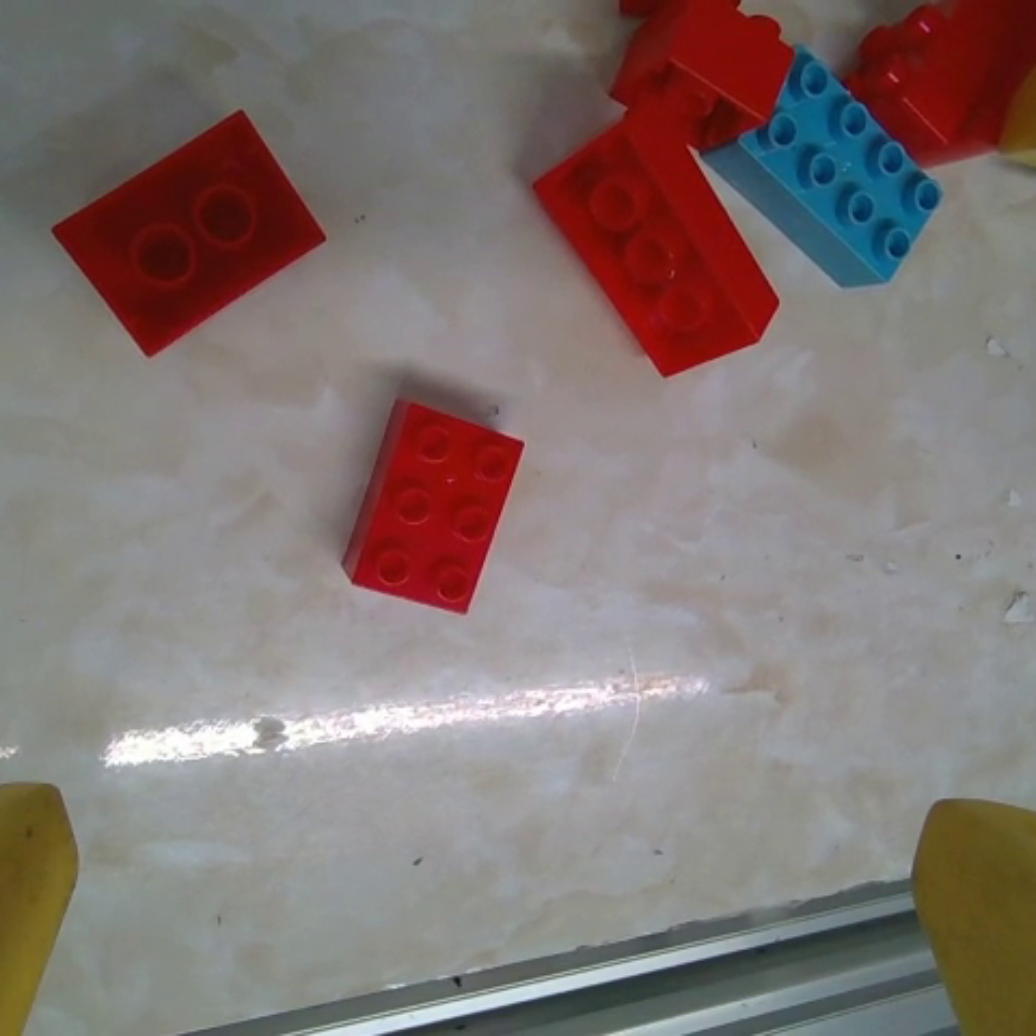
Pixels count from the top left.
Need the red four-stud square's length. ~4.8 cm.
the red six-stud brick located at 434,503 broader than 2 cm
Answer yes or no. Yes.
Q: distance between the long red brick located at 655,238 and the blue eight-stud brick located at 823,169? ~5.7 cm.
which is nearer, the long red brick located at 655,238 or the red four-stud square The red four-stud square.
